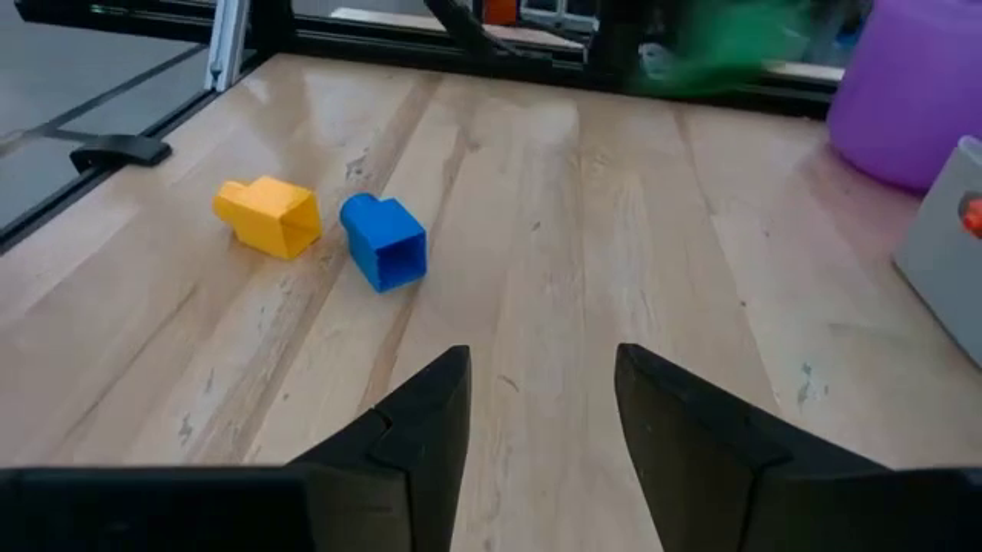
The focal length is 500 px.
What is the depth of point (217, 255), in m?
0.288
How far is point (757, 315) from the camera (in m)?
0.287
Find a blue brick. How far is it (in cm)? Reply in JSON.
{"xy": [387, 235], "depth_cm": 26.3}
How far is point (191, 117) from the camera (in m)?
0.407
